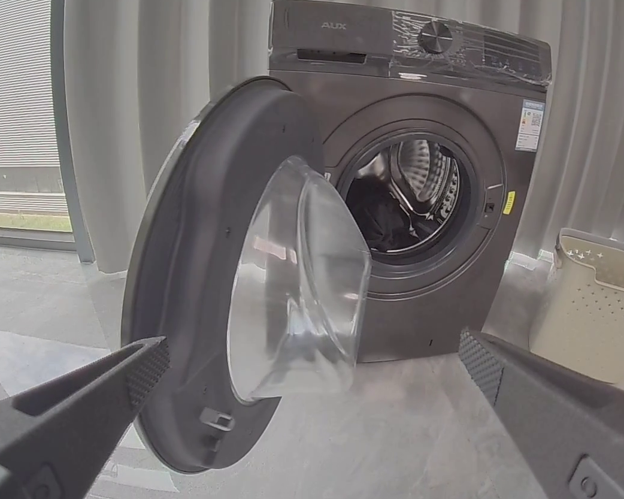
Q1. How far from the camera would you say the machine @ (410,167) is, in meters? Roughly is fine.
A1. 0.88 meters.

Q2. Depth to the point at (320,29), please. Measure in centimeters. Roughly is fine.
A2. 43 centimeters.

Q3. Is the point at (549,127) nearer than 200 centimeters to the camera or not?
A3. Yep.

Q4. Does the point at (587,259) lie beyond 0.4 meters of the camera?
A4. Yep.

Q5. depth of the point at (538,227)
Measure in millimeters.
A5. 1243 millimeters.

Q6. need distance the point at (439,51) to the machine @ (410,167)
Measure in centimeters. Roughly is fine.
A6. 45 centimeters.

